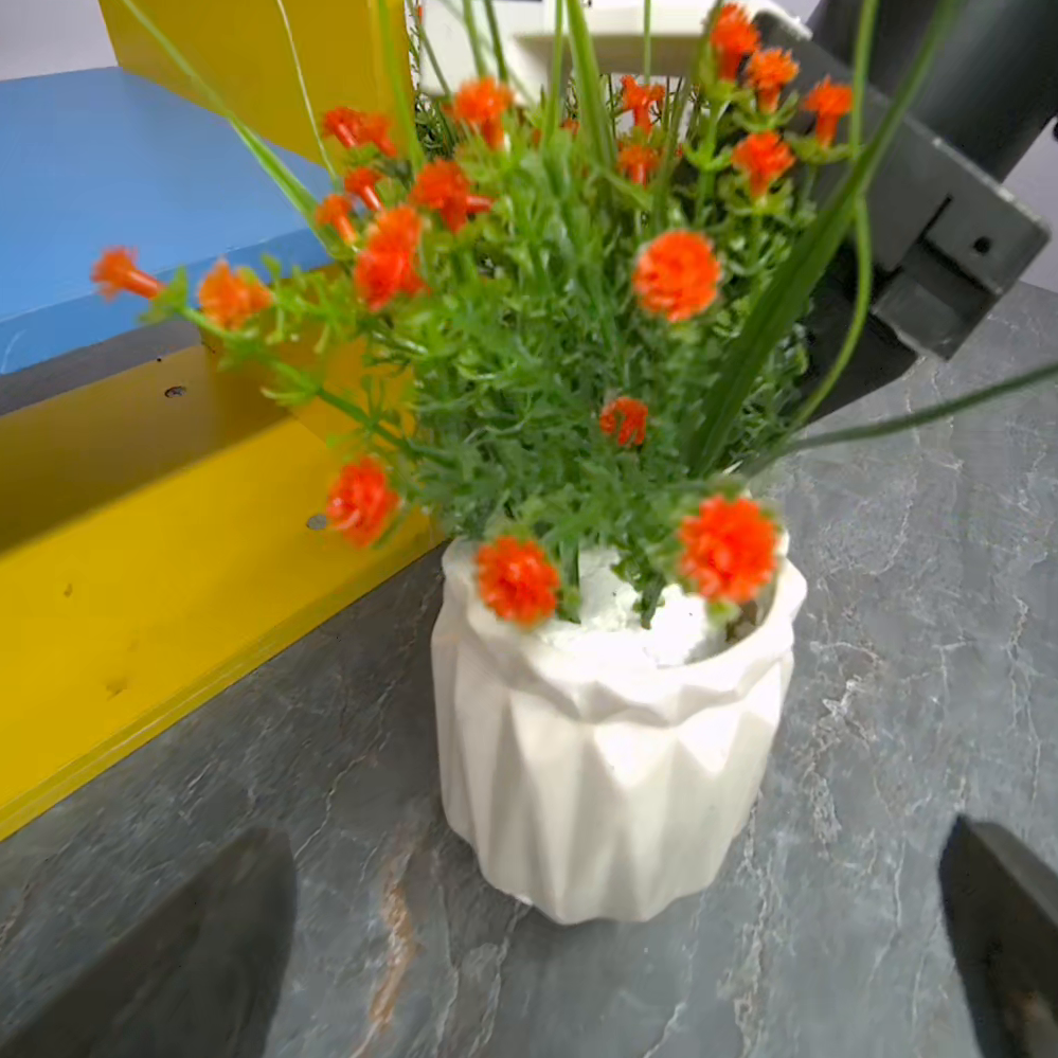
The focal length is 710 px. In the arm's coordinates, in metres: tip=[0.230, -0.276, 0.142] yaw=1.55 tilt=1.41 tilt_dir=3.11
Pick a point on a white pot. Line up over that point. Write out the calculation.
White pot: pixel (601, 761)
Going straight down, the gripper lands: below the picture
Error right in the picture ≈ 0.001 m
Error up in the picture ≈ 0.038 m
Picture right, in the arm's axes = (cos(yaw), sin(yaw)) = (cos(1.55), sin(1.55)) = (0.021, 1.000)
Picture up, in the arm's axes = (-sin(yaw), cos(yaw)) = (-1.000, 0.021)
Move = error right · picture right + error up · picture up = 0.001 · (0.021, 1.000) + 0.038 · (-1.000, 0.021) = (-0.038, 0.002) m
Goal = tip + move = (0.230, -0.276) + (-0.038, 0.002) = (0.192, -0.274) m
Length of the move = √((-0.038)² + 0.002²) = 0.038 m
Lined up before the move (within 0.02 m)? 0.038 ≥ 0.02, so no
